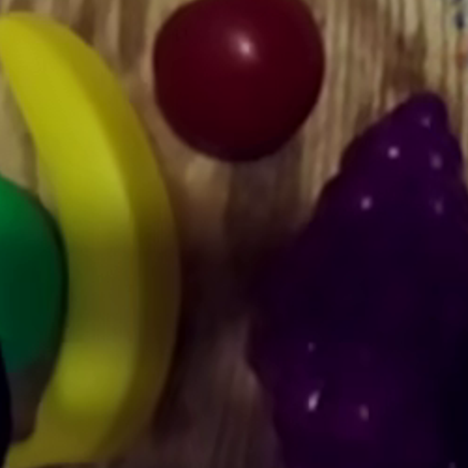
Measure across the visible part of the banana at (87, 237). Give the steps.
Actual span ≈ 13.6 cm
Edge pixels: (81, 39), (94, 459)
Span in the image = √((94 - 81)² + (459 - 39)²) = 420 px
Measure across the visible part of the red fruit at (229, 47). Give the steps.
Actual span ≈ 4.8 cm
Edge pixels: (171, 17), (318, 94)
Span in the image = √((318 - 171)² + (94 - 17)²) = 166 px
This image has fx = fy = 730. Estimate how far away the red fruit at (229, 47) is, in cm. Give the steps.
Depth = focal length × actual span / span in the image = 730 × 4.8 / 166 = 21.1 cm
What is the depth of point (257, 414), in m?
0.244
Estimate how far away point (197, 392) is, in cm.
24.6
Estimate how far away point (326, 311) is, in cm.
19.9
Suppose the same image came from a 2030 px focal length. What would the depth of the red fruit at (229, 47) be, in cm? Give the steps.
Depth = focal length × actual span / span in the image = 2030 × 4.8 / 166 = 58.7 cm
